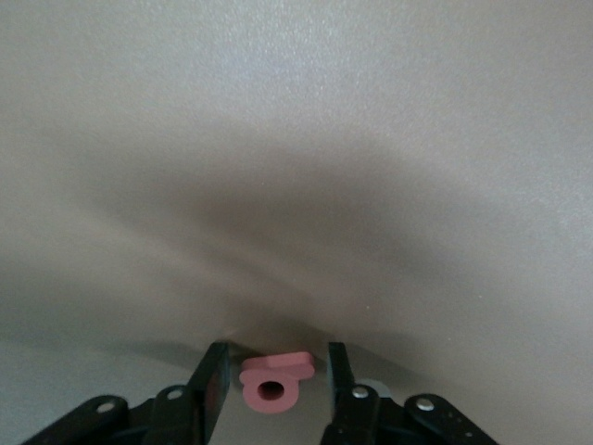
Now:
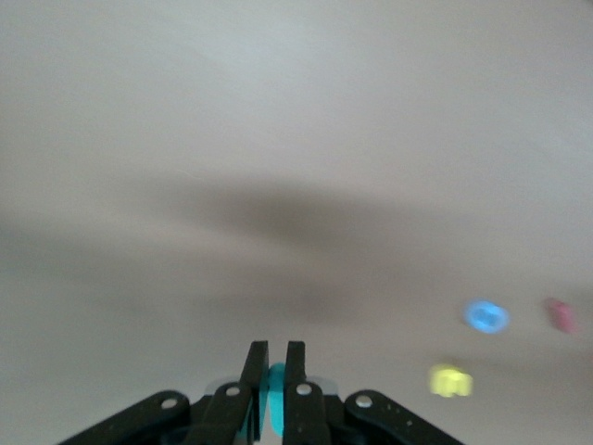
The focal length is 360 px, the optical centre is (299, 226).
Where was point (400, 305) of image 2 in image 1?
[259, 427]
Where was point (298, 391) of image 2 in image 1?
on the gripper
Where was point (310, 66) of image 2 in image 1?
out of view
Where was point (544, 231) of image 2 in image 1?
[517, 369]
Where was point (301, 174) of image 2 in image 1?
[113, 179]
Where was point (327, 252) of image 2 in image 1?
[146, 320]
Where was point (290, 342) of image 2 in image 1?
on the gripper
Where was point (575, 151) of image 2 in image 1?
out of view
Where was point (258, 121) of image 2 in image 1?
[37, 58]
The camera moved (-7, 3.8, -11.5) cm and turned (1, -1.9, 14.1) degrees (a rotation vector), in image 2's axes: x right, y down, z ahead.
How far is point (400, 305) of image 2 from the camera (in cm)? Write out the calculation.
Same point in image 1: (259, 427)
Lens distortion: small
With the camera's turn undone = (259, 427) rotated by (-1, 1.9, -14.1) degrees = (322, 437)
Parallax in y = 437 − 305 = 132 px
Pixels from centre = 437 − 226 = 211 px
Depth = (focal length × move down − pixels from centre × move ahead) / parallax = (360 × 3.8 − 211 × (-11.5)) / 132 = (1368 − (-2426.5)) / 132 = 3794.5 / 132 = 28.7 cm
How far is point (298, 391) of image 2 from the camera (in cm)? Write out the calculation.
Same point in image 1: it moves with the camera, so can't triangulate
Depth ≈ 11.6 cm
